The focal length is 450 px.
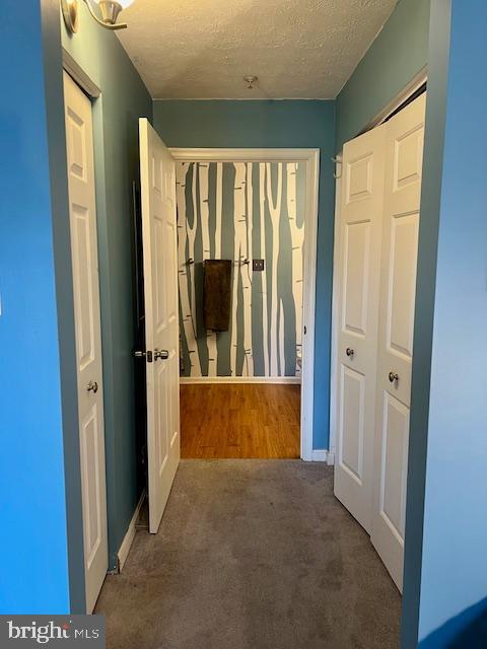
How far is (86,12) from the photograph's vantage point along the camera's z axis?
63.3 inches

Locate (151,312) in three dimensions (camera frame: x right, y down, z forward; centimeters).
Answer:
(-44, -6, 217)

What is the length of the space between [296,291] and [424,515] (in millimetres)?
3981

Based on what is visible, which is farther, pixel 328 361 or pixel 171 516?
pixel 328 361

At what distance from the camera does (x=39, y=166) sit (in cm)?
98

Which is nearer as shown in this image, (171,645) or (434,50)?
(434,50)

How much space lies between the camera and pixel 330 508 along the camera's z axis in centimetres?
258

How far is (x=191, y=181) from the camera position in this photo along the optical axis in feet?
15.8

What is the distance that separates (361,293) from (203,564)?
60.0 inches

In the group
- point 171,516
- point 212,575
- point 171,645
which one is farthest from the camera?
point 171,516

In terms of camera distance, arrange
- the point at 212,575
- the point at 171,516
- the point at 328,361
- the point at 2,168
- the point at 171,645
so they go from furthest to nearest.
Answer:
the point at 328,361, the point at 171,516, the point at 212,575, the point at 171,645, the point at 2,168

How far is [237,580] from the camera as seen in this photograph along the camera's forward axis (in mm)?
1998

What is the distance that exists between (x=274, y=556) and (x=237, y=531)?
26 cm

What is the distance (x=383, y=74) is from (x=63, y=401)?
6.35 ft

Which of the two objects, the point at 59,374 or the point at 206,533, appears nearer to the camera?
the point at 59,374

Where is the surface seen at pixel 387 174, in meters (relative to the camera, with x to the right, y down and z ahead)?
(0.64, -0.67, 2.00)

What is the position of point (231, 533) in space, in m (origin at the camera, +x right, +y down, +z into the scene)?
(-0.06, 1.09, 2.34)

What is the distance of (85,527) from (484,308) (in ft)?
5.06

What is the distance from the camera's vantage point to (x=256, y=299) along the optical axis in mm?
5047

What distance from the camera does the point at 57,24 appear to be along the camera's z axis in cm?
104

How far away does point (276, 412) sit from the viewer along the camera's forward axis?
421cm

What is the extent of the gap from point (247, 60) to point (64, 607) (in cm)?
241

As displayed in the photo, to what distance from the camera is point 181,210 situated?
488 cm
